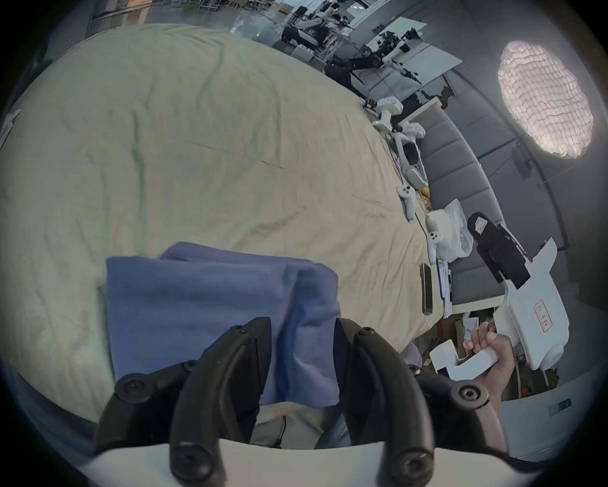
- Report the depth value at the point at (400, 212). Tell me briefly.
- Estimated at 20.9 inches.
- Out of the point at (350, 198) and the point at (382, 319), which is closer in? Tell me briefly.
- It looks like the point at (382, 319) is nearer.
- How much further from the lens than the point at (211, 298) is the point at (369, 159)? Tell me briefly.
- It's 13.7 inches deeper.
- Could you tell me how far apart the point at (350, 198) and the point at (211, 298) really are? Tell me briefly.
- Approximately 12.8 inches.
